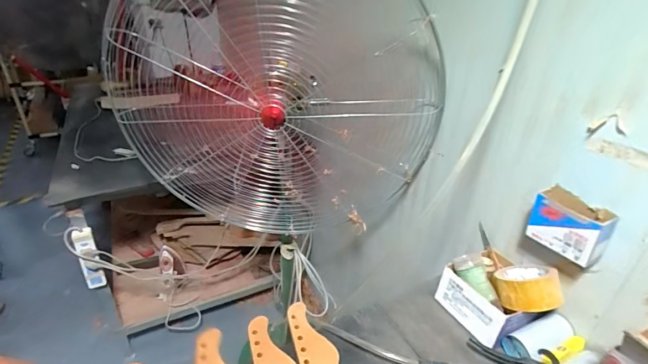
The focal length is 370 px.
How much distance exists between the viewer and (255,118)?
2.606ft

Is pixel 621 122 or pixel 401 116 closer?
pixel 621 122

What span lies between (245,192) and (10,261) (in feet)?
5.46

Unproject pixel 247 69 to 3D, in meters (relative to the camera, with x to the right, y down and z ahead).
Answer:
(-0.162, -0.239, 0.787)

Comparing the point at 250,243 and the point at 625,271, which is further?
the point at 250,243

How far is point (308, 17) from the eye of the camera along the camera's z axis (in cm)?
62.9

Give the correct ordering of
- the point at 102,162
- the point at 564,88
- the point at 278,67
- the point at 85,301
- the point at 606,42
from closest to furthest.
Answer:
the point at 606,42 → the point at 564,88 → the point at 278,67 → the point at 102,162 → the point at 85,301

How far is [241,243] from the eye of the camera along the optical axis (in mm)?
1731

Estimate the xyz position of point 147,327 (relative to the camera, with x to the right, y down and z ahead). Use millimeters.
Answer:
(-734, 608, 1538)

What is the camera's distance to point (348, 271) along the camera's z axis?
1482 mm

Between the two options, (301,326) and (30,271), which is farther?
(30,271)

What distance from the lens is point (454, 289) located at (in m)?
0.73

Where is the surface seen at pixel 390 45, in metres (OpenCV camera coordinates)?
(0.132, -0.272, 0.732)

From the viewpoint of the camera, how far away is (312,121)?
35.68 inches

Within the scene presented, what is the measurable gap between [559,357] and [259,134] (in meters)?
0.72

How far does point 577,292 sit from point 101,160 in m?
1.35

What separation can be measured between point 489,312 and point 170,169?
792mm

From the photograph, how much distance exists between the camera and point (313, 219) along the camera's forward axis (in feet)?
3.40

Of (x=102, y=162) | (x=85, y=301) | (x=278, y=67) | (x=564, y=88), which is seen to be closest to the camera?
(x=564, y=88)

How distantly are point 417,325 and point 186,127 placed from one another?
66.9 cm

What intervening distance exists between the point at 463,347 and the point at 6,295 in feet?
6.48

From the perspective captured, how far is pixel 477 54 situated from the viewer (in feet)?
2.89

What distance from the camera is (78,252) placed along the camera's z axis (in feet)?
3.77
